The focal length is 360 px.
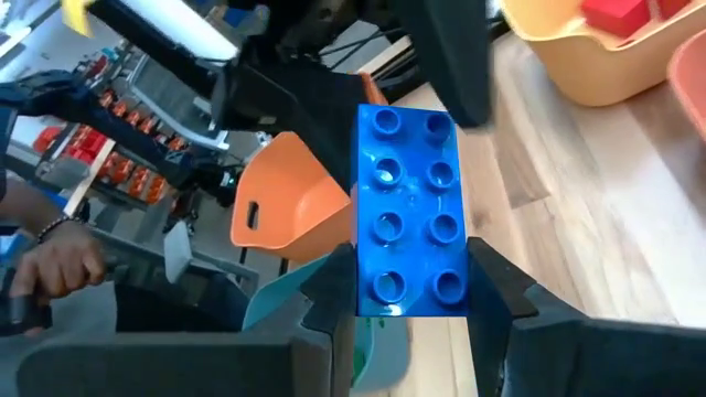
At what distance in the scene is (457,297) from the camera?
0.083m

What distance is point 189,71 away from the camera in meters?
0.567

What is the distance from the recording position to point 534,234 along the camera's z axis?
0.347 metres

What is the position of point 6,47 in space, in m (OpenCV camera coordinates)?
(-3.609, -1.573, 3.646)

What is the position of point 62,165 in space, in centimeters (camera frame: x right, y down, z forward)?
(-168.9, -20.1, 202.3)

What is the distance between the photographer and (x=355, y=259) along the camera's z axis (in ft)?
0.315

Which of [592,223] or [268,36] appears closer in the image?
[268,36]

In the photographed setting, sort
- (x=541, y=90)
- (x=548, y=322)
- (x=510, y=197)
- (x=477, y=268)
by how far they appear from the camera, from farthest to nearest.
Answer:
(x=541, y=90) > (x=510, y=197) > (x=477, y=268) > (x=548, y=322)

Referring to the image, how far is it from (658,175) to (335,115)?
305mm

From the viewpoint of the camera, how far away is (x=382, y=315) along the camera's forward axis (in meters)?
0.093

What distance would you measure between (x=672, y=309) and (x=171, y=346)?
13.10 inches

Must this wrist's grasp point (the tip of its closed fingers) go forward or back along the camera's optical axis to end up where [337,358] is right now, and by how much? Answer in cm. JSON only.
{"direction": "back", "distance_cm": 4.3}

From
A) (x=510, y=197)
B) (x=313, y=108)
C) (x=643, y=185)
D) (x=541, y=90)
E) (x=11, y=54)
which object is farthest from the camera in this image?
(x=11, y=54)

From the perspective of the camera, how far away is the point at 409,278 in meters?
0.096

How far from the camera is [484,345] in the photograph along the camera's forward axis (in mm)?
70

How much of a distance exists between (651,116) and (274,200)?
0.500 meters

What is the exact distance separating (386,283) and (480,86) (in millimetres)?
58

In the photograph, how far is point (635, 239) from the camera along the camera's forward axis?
0.288m

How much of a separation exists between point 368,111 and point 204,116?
8.345 ft

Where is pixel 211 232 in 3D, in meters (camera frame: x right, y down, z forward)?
(-1.224, 0.260, 2.987)

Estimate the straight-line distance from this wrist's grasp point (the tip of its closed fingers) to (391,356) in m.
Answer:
0.262

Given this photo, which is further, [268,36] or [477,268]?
[268,36]

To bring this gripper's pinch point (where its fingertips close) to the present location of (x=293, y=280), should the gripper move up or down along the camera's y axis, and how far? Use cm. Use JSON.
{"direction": "down", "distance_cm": 8.2}

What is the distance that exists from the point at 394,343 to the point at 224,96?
0.908 ft

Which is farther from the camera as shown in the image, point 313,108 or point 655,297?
point 655,297

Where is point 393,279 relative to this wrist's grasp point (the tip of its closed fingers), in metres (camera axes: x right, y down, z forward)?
(-0.001, 0.002, -0.014)

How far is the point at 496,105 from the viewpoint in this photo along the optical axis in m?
0.460
